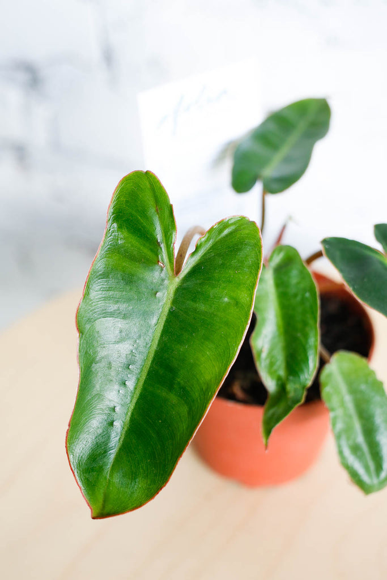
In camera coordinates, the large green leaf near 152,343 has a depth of 12.0 in.
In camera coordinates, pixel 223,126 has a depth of 16.6 in.
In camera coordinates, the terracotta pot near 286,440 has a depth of 16.2 in.
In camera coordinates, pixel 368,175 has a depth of 20.0 in.
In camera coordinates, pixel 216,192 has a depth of 17.6 in.
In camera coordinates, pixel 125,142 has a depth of 21.8 in.
